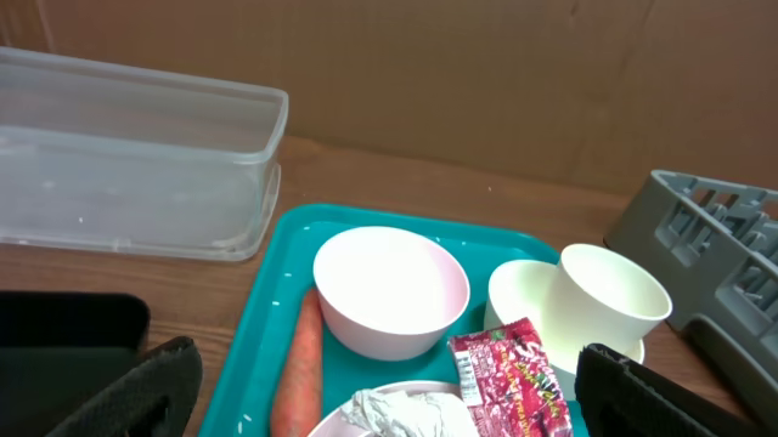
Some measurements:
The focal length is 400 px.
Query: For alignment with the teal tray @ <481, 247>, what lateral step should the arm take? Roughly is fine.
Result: My estimate is 0.10 m to the right.
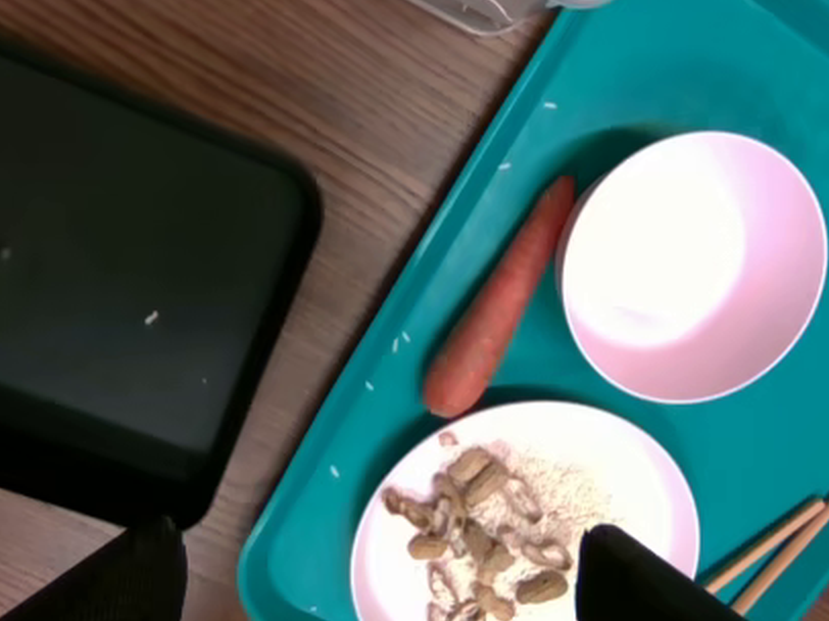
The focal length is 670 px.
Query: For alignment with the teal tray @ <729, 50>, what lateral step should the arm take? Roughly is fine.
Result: My estimate is 0.16 m to the right.
